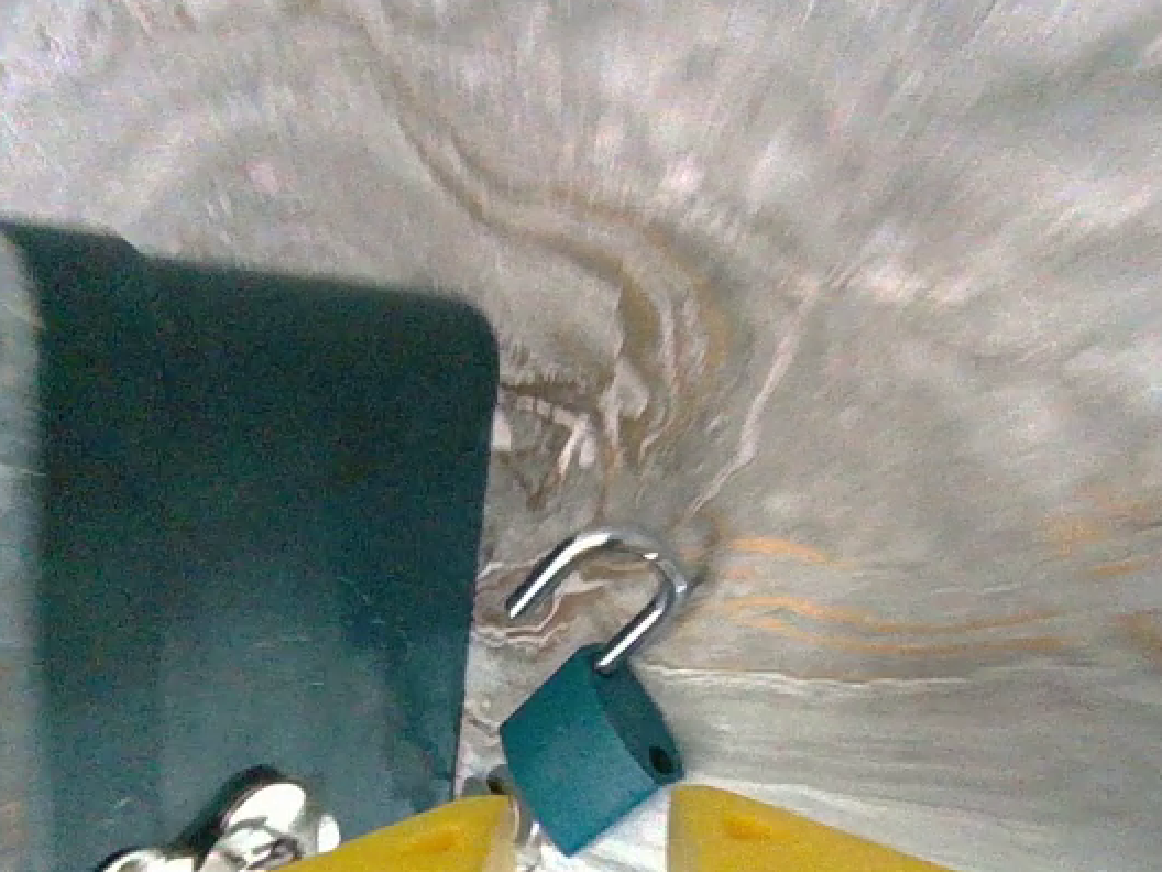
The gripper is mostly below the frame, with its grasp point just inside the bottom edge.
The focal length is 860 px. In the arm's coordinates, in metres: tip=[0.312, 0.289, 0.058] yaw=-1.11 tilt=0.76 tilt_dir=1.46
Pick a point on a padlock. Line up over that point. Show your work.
Padlock: pixel (590, 749)
Going straight down, the gripper lands at: (760, 738)
Error right in the image ≈ -0.020 m
Error up in the image ≈ -0.002 m
Image right, in the arm's axes = (cos(yaw), sin(yaw)) = (cos(-1.11), sin(-1.11)) = (0.445, -0.896)
Image up, in the arm's axes = (-sin(yaw), cos(yaw)) = (0.896, 0.445)
Move = error right * image right + error up * image up = -0.020 * (0.445, -0.896) + (-0.002) * (0.896, 0.445) = (-0.011, 0.017) m
Target = tip + move = (0.312, 0.289) + (-0.011, 0.017) = (0.301, 0.306) m
Length of the move = sqrt((-0.011)^2 + 0.017^2) = 0.02025 m
Already lined up (within 0.02 m)? 0.02025 >= 0.02, so no
